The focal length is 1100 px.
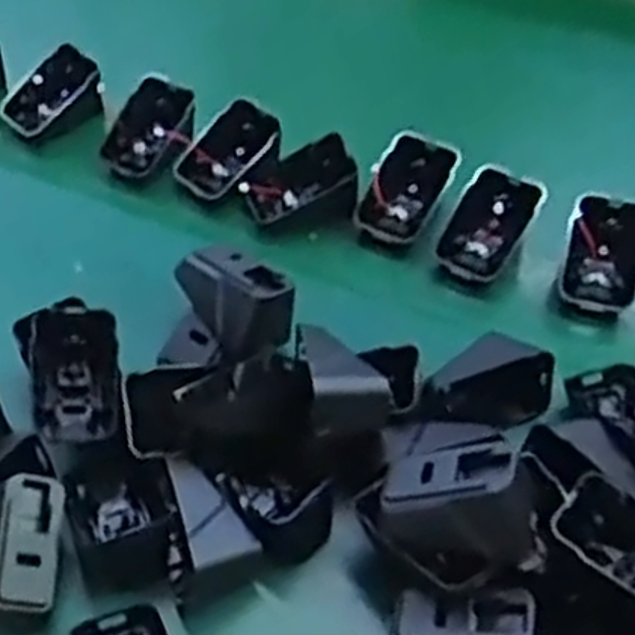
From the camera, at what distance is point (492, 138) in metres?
1.075

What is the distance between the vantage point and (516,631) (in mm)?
488

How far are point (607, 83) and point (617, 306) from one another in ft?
1.252

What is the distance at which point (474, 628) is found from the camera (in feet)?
1.623

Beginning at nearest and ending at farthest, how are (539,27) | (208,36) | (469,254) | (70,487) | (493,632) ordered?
(493,632), (70,487), (469,254), (539,27), (208,36)

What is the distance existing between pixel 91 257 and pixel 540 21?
47.0 centimetres

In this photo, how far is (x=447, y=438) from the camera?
21.23 inches

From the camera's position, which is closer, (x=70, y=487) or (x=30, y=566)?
(x=30, y=566)

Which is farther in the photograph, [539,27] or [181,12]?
[181,12]

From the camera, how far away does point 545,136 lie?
3.419 ft

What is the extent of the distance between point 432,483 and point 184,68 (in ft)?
2.663

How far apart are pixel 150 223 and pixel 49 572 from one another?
0.273 meters

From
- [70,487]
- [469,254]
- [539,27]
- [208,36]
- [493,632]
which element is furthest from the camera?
[208,36]

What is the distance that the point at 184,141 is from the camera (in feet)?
2.325

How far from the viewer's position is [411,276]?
2.243 feet

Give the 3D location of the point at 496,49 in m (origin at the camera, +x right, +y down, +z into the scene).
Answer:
(0.155, -0.235, 1.007)

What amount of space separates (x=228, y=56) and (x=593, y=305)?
622mm

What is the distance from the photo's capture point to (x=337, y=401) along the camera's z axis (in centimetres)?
53.1

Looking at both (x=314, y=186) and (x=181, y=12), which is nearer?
(x=314, y=186)

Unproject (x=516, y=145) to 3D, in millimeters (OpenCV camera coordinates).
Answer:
(183, -159, 1065)

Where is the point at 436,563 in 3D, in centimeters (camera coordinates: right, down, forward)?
(5.3, 11.1, 49.8)

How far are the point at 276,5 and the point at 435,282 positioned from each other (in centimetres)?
52.5

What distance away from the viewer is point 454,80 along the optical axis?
104.4 centimetres
